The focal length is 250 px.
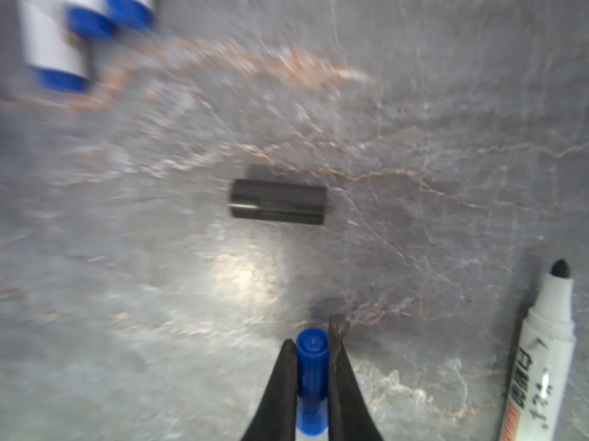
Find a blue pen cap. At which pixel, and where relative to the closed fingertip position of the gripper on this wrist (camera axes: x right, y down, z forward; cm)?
(311, 362), offset (0.1, -0.3, -1.2)

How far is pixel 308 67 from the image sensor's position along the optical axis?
3.40 inches

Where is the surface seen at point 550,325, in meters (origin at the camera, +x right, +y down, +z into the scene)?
(0.088, 0.034, 0.080)

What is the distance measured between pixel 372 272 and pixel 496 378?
0.214 ft

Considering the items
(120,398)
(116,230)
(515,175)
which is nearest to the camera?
(515,175)

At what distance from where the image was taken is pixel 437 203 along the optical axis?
0.287ft

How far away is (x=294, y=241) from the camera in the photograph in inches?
3.95

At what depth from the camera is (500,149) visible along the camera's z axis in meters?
0.080

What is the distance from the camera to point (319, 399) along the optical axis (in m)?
0.066

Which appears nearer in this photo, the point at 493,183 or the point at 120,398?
the point at 493,183

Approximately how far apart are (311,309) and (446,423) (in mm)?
74

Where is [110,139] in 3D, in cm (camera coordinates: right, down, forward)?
(-7.5, -3.1, 10.6)

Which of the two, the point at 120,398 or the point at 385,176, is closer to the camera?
the point at 385,176

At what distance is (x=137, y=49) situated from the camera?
9.6cm

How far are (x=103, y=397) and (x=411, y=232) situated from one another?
0.553 feet

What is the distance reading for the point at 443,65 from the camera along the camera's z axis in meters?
0.078

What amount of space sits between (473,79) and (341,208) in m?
0.060

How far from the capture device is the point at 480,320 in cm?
9.4

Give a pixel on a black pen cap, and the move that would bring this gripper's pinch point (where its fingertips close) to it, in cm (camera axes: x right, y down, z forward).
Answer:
[277, 201], offset (-1.1, -5.4, -0.9)
